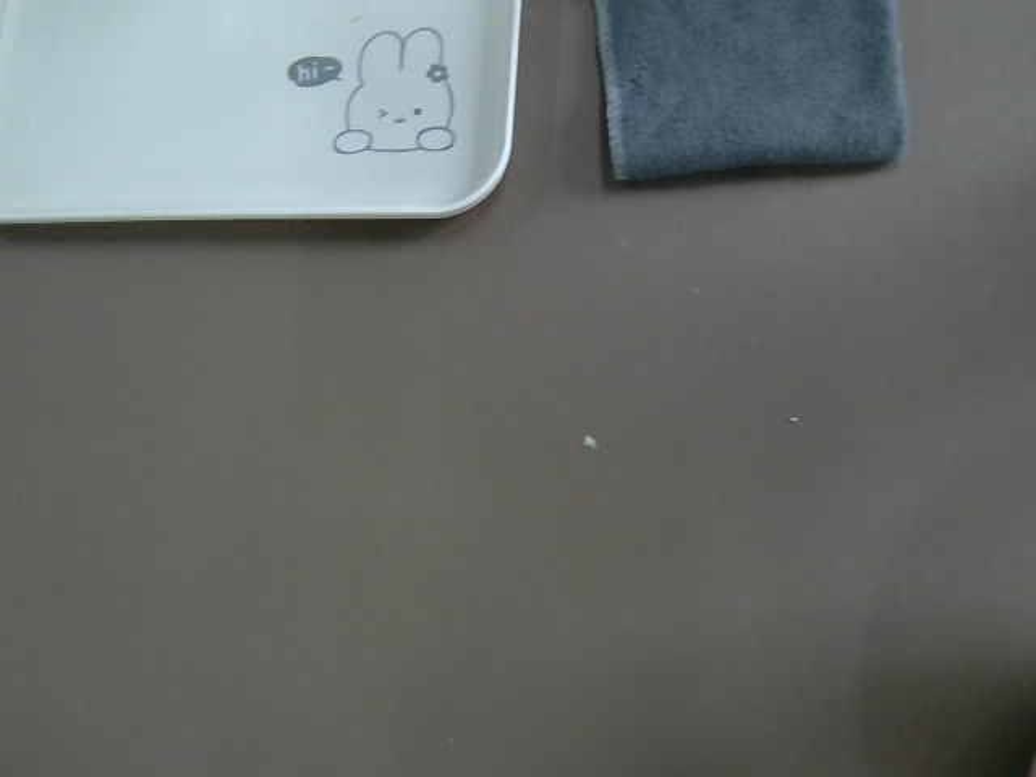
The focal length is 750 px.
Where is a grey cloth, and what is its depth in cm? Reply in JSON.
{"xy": [717, 84], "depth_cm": 32.3}
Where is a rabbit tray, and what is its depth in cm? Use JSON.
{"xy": [149, 109], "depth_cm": 38.5}
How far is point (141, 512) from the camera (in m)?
0.352
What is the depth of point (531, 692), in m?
0.310
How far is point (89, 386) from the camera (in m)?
0.367
